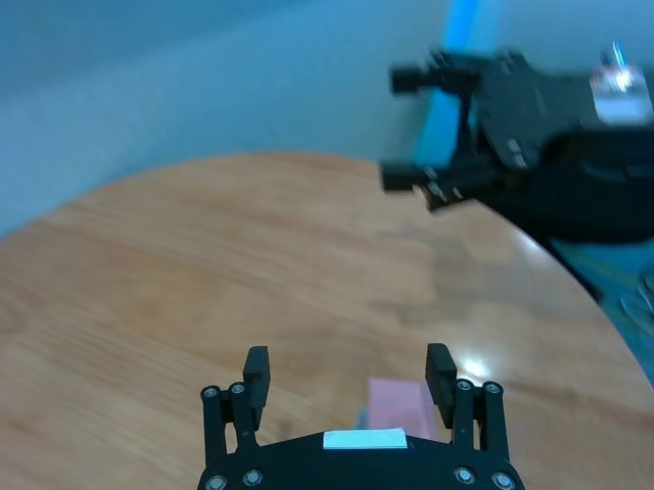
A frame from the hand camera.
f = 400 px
pixel (x=228, y=241) or pixel (x=379, y=131) farther away ... pixel (x=379, y=131)
pixel (x=214, y=66) or pixel (x=596, y=274) farther away ... pixel (x=596, y=274)
pixel (x=286, y=427) or pixel (x=614, y=213) farther away ... pixel (x=614, y=213)
